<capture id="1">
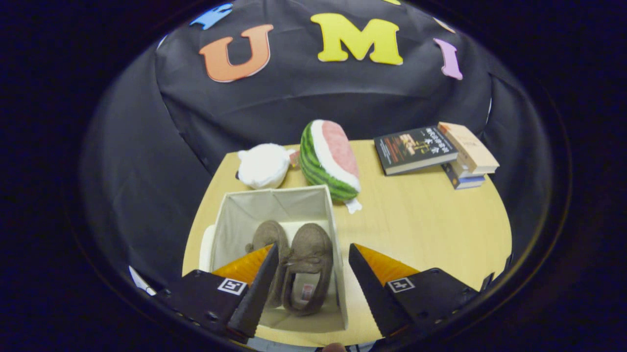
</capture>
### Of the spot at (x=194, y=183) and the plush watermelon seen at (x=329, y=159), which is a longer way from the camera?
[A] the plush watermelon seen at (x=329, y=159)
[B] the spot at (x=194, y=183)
[B] the spot at (x=194, y=183)

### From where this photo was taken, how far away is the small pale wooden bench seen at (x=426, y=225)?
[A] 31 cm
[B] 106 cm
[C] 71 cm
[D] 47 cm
[A] 31 cm

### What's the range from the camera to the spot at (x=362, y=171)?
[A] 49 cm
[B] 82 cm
[A] 49 cm

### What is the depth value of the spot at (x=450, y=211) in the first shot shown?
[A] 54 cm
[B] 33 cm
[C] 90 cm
[B] 33 cm

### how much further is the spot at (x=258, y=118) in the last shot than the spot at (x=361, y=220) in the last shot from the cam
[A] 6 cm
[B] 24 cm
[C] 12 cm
[B] 24 cm

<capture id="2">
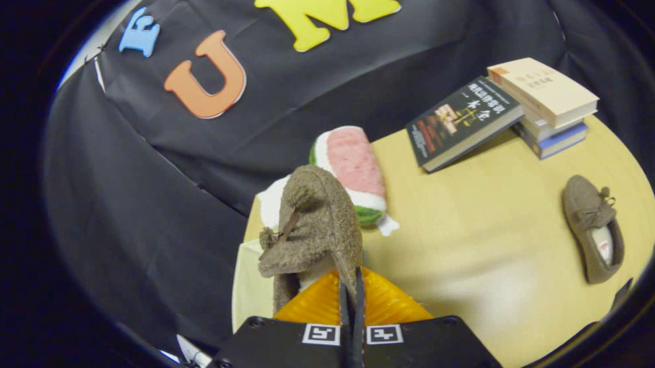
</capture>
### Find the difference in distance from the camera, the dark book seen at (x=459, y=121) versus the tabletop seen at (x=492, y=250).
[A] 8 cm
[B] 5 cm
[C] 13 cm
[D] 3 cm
[C] 13 cm

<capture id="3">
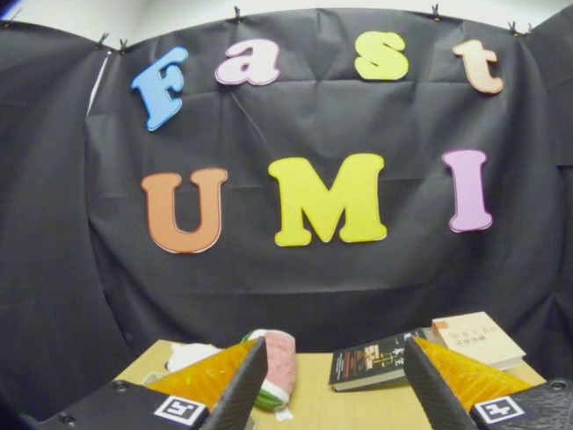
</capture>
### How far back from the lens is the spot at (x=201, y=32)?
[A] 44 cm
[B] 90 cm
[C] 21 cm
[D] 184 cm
[B] 90 cm

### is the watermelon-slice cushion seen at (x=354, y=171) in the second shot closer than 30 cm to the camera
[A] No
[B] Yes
[A] No

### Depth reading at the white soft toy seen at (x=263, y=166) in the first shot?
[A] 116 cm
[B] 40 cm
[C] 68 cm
[B] 40 cm

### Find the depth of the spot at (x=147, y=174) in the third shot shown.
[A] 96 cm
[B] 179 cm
[A] 96 cm

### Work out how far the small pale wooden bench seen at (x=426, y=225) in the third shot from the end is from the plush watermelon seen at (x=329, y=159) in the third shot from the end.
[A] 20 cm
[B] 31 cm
[B] 31 cm

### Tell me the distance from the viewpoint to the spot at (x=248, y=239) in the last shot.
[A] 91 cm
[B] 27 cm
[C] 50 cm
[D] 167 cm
[A] 91 cm

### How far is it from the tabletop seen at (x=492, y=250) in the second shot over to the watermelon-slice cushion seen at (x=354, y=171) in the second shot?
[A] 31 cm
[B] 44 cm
[A] 31 cm

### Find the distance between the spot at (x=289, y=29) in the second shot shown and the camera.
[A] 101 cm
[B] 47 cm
[B] 47 cm

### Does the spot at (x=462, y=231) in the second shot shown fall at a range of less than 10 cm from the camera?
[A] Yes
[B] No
[B] No

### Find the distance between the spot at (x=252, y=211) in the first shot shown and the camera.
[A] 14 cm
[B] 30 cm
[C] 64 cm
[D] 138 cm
[B] 30 cm

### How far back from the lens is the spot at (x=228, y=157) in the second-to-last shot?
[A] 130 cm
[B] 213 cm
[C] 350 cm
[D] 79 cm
[D] 79 cm

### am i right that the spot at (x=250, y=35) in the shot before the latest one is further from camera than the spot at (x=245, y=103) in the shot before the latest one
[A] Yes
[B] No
[B] No

